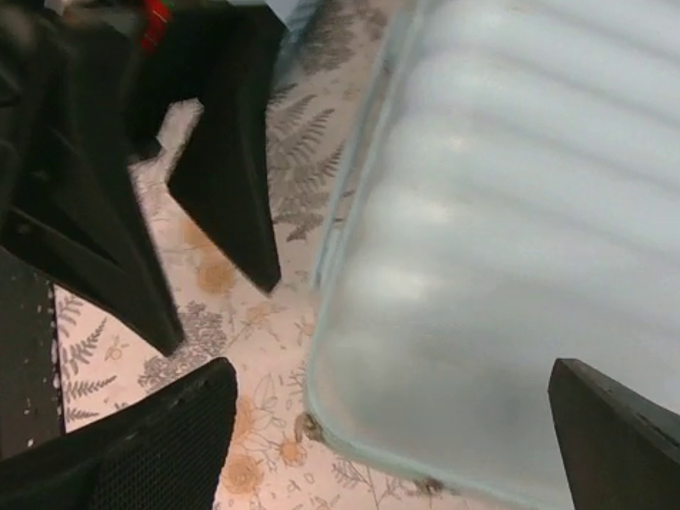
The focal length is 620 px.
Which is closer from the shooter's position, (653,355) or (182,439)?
(182,439)

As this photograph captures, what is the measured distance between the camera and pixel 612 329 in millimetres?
224

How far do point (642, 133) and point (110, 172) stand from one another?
0.674ft

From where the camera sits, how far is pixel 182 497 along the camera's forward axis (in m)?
0.113

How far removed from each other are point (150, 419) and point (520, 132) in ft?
0.626

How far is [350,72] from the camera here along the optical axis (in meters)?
0.530

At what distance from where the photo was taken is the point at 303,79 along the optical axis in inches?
20.71

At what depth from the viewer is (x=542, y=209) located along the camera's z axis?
235 millimetres

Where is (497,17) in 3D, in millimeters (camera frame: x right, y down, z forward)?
(67, -99, 259)

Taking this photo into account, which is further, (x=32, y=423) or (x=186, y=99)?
(x=32, y=423)

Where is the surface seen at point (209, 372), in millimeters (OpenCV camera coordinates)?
(-27, 25, 133)

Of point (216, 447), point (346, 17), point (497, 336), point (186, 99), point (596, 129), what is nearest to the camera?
point (216, 447)

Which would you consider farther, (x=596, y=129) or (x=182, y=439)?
(x=596, y=129)

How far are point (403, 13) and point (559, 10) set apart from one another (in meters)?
0.305

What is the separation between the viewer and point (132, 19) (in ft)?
0.713

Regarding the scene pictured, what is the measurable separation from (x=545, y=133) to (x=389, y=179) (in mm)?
65

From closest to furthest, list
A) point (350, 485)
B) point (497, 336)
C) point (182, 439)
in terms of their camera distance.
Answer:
1. point (182, 439)
2. point (497, 336)
3. point (350, 485)

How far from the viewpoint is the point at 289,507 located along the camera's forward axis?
17.05 inches

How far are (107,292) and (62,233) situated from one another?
2.7 centimetres

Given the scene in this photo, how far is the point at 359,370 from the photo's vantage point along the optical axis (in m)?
0.222

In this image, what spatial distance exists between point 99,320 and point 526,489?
34.2 centimetres

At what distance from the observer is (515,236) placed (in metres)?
0.231

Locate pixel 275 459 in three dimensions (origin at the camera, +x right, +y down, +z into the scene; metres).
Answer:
(-0.046, 0.147, 0.442)
